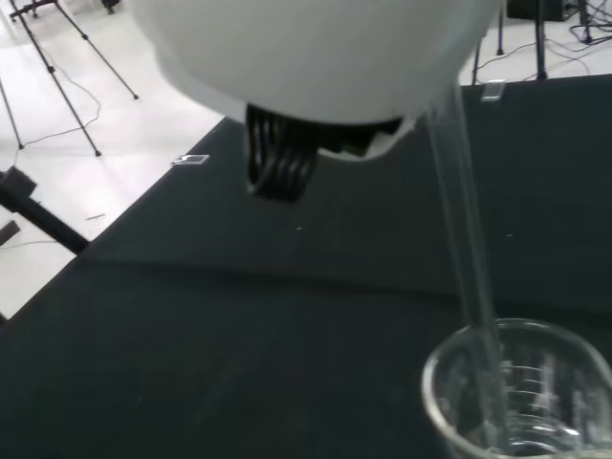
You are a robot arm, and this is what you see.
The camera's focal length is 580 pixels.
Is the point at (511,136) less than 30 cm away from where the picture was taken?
nope
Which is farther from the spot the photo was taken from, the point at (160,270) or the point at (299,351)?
the point at (160,270)
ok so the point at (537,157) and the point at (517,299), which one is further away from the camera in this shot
the point at (537,157)
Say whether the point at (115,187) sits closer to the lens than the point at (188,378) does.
nope
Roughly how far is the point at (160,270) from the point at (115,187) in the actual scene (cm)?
209.5 cm
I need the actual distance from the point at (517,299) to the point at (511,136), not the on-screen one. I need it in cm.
22.0 cm
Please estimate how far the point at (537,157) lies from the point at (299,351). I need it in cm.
27.7 cm
